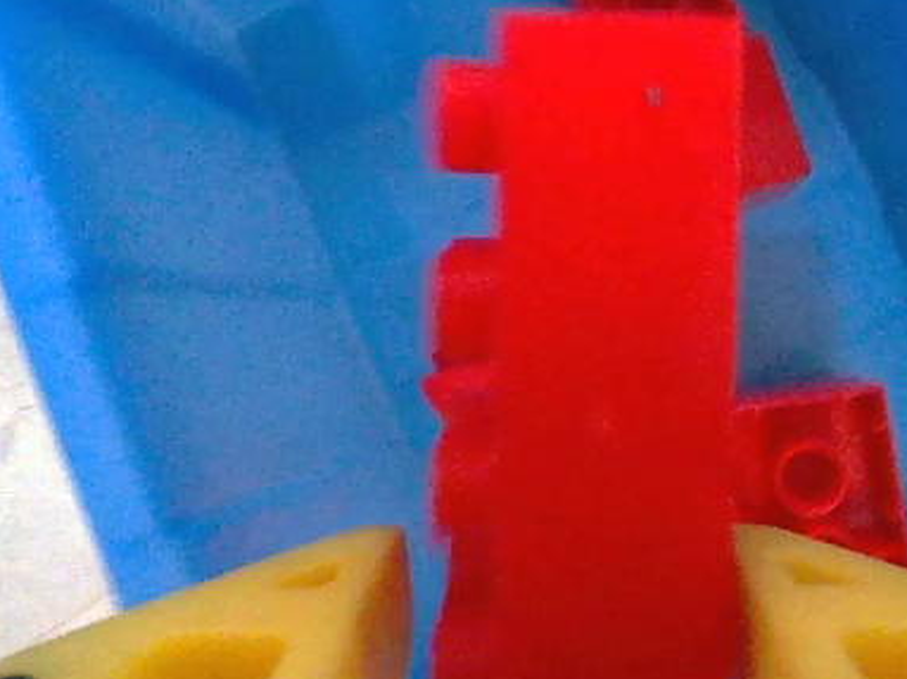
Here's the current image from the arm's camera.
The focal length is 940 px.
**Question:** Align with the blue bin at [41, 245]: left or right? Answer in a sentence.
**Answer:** Relative to my fingers, the blue bin is on my left.

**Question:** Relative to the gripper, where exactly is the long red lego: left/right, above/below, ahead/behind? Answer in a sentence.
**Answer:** Along the gripper's own axes, the long red lego is offset from the fingertips by 0.3 cm to the right, 2.8 cm up and 0.5 cm back.

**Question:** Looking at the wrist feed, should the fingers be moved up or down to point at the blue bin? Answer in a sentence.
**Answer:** To point right at the blue bin, the image-frame shift for the gripper is up.

